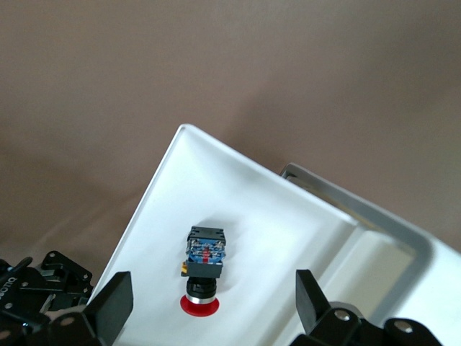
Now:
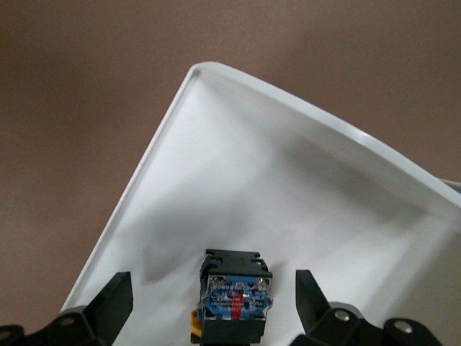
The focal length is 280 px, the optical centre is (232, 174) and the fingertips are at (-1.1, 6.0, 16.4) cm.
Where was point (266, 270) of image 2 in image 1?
[223, 237]
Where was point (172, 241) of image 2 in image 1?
[172, 222]
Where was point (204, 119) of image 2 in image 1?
[188, 155]
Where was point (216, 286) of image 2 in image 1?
[194, 244]
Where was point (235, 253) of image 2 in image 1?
[208, 228]
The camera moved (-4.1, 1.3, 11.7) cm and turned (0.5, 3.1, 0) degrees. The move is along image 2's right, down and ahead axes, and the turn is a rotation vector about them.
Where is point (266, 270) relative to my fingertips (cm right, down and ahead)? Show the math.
Same point in image 1: (223, 237)
Lens distortion: small
With the camera's turn undone = (223, 237) rotated by (-0.5, -3.1, 0) degrees = (208, 240)
Disparity in x = 208 − 266 = -58 px
Pixels from centre = 208 − 232 = -24 px
Depth = (focal length × move right − pixels from centre × move ahead) / disparity = (280 × (-4.1) − (-24) × 11.7) / (-58) = (-1148 − (-280.8)) / (-58) = -867.2 / (-58) = 15.0 cm
Right of the camera = (x − centre x) × depth / focal length = (266 − 232) × 15.0 / 280 = 1.8 cm
Down from the camera = (y − centre y) × depth / focal length = (270 − 174) × 15.0 / 280 = 5.1 cm
From the fingertips = (right, down, depth) − fingertips = (1.8, 5.1, 15.0) − (-1.1, 6.0, 16.4) = (2.9, -0.9, -1.4) cm
Between the fingers? maybe
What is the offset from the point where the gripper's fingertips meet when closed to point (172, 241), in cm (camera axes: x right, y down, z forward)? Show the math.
Same point in image 1: (172, 222)
Lens distortion: small
With the camera's turn undone = (172, 222) rotated by (-0.5, -3.1, 0) degrees = (156, 225)
Disparity in x = 156 − 172 = -16 px
Pixels from centre = 156 − 232 = -76 px
Depth = (focal length × move right − pixels from centre × move ahead) / disparity = (280 × (-4.1) − (-76) × 11.7) / (-16) = (-1148 − (-889.2)) / (-16) = -258.8 / (-16) = 16.2 cm
Right of the camera = (x − centre x) × depth / focal length = (172 − 232) × 16.2 / 280 = -3.5 cm
Down from the camera = (y − centre y) × depth / focal length = (241 − 174) × 16.2 / 280 = 3.9 cm
From the fingertips = (right, down, depth) − fingertips = (-3.5, 3.9, 16.2) − (-1.1, 6.0, 16.4) = (-2.4, -2.1, -0.2) cm
Between the fingers? no
